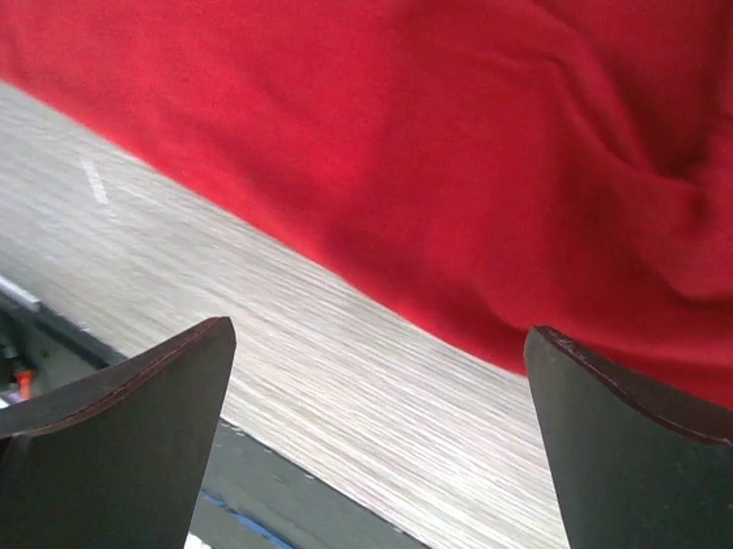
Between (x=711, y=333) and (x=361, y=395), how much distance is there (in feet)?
0.454

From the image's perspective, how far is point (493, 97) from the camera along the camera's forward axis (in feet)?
0.523

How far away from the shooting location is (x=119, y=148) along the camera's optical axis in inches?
9.89

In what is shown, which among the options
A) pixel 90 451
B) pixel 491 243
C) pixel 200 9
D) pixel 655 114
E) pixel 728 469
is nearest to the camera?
pixel 728 469

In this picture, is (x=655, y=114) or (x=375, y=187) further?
(x=375, y=187)

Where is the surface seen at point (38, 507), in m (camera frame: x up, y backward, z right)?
(-0.031, -0.069, -0.043)

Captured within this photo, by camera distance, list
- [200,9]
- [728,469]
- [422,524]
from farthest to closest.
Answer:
[422,524] → [200,9] → [728,469]

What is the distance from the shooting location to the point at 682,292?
0.151 meters

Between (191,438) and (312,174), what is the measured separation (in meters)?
0.113

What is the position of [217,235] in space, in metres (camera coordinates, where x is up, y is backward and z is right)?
(0.018, -0.239, -0.069)

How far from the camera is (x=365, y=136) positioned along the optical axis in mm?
185

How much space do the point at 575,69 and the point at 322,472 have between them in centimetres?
21.2

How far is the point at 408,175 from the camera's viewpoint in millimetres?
182

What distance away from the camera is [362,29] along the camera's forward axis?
0.564ft

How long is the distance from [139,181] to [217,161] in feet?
0.188

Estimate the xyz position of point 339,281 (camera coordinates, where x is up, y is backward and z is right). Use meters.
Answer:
(-0.003, -0.216, -0.011)

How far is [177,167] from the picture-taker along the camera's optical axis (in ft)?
0.762

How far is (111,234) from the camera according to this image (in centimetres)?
27.5

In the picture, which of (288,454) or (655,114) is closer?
(655,114)

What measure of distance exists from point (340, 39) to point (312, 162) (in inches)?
1.78

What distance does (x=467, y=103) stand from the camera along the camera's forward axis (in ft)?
0.537

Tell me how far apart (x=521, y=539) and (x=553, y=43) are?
193 millimetres

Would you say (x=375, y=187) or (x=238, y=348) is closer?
(x=375, y=187)
